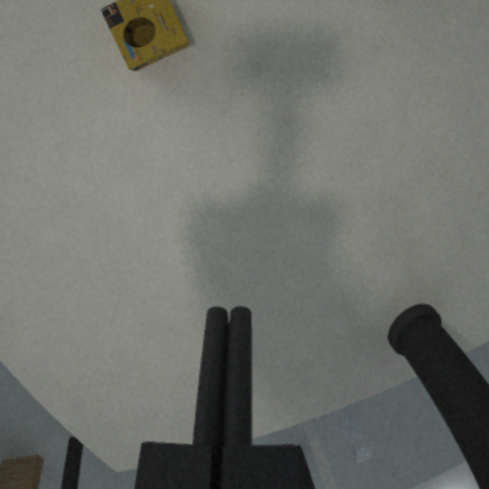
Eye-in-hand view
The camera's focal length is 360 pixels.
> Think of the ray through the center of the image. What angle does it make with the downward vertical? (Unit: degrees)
27 deg
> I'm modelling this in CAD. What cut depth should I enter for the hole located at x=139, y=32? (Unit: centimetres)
4.0 cm
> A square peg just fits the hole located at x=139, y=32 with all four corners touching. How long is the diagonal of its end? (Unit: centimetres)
2.6 cm
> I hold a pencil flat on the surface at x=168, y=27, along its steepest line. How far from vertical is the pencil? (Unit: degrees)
90 deg
